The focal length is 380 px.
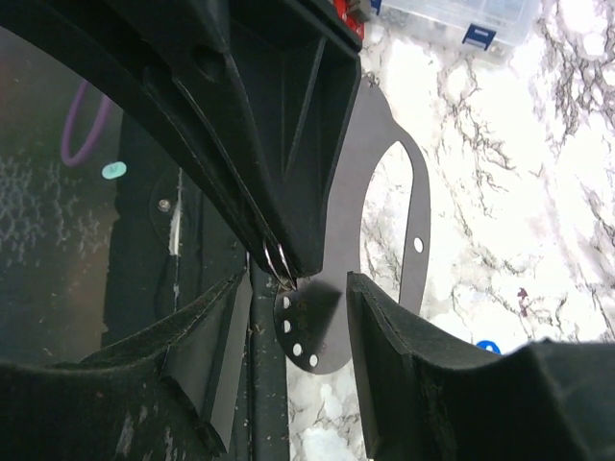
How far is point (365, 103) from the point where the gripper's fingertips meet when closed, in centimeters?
9.5

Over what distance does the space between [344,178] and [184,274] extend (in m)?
0.22

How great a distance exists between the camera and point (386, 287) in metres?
0.33

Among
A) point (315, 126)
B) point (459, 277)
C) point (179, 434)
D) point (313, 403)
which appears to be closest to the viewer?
point (179, 434)

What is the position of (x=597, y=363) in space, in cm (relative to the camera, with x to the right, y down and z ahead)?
(2.5, 1.1, 3.3)

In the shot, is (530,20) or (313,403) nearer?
(313,403)

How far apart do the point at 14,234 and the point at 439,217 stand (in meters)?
0.40

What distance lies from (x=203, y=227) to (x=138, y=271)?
68 mm

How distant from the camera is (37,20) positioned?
0.09 meters

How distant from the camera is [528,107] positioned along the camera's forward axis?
0.39 meters

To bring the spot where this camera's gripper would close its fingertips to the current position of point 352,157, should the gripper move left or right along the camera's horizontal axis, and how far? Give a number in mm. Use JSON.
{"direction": "right", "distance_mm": 25}

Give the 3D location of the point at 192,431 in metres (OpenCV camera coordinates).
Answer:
(-0.026, 0.044, 0.084)

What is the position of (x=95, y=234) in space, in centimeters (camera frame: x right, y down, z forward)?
(-19.8, 0.1, 34.5)

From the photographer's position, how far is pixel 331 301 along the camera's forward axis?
15.0cm

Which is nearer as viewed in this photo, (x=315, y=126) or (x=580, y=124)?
(x=315, y=126)

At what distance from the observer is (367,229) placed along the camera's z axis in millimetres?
347

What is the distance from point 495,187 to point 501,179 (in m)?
0.01

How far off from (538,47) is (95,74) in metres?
0.47

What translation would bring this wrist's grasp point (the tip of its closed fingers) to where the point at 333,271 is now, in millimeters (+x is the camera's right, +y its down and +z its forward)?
(15, -4, 5)

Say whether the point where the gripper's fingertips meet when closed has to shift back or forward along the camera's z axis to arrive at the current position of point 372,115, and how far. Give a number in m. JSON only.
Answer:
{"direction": "forward", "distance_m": 0.038}

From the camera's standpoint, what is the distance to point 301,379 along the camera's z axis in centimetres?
30.8

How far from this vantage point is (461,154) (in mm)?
370

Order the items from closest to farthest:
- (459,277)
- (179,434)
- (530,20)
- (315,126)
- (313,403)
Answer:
(179,434)
(315,126)
(313,403)
(459,277)
(530,20)

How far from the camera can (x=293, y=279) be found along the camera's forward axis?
0.445 ft

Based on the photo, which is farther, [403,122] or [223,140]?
[403,122]

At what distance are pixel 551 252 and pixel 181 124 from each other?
0.35 meters

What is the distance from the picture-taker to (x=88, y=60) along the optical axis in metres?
0.10
